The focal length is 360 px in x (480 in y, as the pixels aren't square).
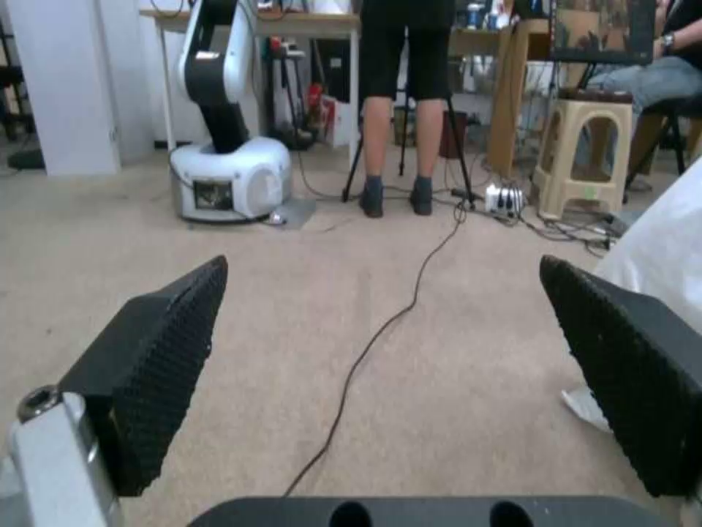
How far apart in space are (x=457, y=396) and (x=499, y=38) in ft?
7.69

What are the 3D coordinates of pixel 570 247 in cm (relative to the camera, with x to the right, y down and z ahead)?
(91.7, -4.8, 150.0)

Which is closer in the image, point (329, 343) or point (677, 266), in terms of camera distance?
point (677, 266)

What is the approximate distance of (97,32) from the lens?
2.01 m

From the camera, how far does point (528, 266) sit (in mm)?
1348

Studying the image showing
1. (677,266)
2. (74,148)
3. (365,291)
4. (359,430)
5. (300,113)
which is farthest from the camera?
(300,113)

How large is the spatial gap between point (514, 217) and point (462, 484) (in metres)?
1.36

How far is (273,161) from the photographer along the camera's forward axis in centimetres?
162.2

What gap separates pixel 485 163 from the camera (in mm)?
2690

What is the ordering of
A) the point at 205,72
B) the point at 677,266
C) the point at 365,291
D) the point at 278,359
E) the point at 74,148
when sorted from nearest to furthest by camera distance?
the point at 677,266 → the point at 278,359 → the point at 365,291 → the point at 205,72 → the point at 74,148

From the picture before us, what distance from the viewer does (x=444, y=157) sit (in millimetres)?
2807

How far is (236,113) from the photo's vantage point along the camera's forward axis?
1.57 m

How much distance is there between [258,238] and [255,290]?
14.53 inches

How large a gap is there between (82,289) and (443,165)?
7.143ft

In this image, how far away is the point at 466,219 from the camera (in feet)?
5.71

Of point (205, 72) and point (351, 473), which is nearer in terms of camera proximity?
point (351, 473)

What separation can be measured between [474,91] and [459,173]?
81.5 centimetres

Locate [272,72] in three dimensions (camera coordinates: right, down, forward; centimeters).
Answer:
(-63.0, -111.6, 279.7)

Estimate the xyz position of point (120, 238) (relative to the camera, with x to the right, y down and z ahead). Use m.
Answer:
(-0.943, -0.073, 1.441)

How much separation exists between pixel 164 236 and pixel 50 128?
124.4 cm

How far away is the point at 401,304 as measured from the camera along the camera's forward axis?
1119 millimetres

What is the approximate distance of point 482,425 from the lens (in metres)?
0.75

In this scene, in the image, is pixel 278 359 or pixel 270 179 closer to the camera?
pixel 278 359
